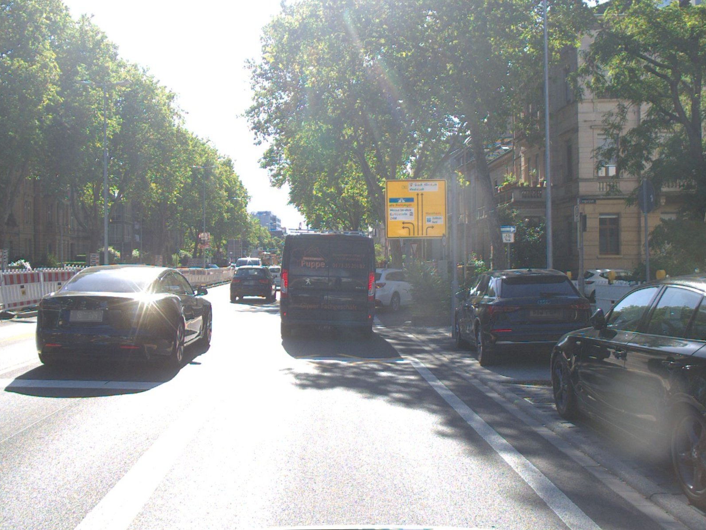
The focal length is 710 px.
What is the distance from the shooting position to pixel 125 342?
9.05 meters

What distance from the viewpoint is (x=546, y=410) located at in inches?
294

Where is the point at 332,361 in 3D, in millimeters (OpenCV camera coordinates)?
(-326, 1476, 11467)

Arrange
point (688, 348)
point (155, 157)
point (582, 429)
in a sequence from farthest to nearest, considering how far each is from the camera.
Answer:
point (155, 157), point (582, 429), point (688, 348)

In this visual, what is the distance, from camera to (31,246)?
7700 centimetres

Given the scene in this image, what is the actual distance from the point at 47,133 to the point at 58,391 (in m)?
37.3

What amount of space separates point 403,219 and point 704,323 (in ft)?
112

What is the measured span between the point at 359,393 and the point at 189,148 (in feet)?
223

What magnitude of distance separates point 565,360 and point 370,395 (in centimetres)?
233

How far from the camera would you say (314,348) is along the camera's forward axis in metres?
13.2

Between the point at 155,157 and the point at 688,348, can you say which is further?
the point at 155,157

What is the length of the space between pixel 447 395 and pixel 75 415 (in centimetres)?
417

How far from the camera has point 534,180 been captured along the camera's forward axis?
4348 cm

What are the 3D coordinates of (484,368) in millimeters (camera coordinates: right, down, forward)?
(1980, 1479, 10749)

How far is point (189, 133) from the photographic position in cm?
7423

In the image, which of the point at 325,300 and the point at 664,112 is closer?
the point at 325,300

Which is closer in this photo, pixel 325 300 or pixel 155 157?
pixel 325 300

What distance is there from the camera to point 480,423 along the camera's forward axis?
275 inches

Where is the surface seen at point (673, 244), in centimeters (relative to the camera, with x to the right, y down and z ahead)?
(946, -58, 2120)

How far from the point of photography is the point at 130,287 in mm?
9545

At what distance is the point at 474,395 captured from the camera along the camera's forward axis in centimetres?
858

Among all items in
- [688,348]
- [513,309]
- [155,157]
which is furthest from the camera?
[155,157]

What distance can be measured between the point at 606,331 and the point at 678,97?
17896mm
